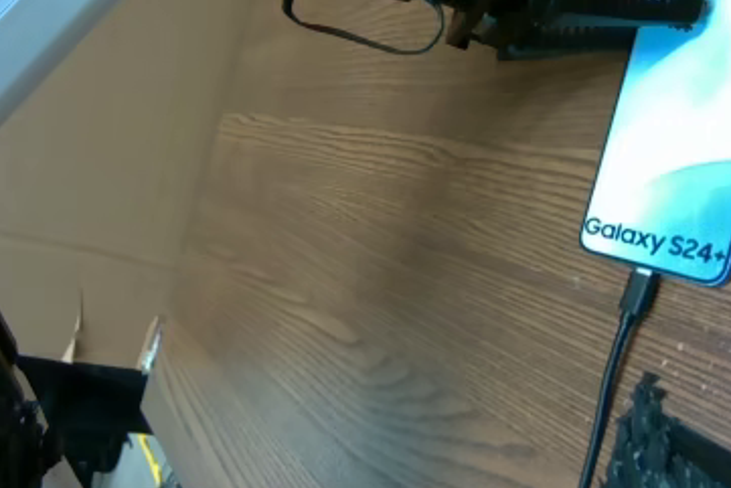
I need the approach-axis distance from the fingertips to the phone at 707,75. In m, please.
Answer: 0.236
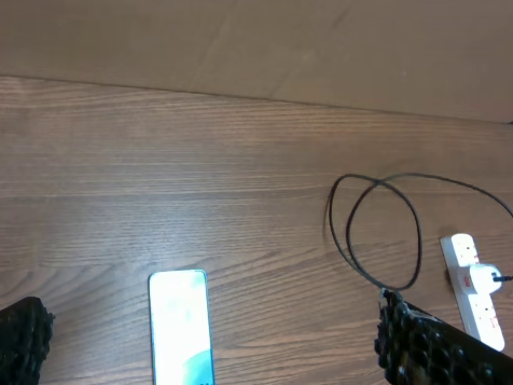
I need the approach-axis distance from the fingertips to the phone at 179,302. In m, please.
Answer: 0.272
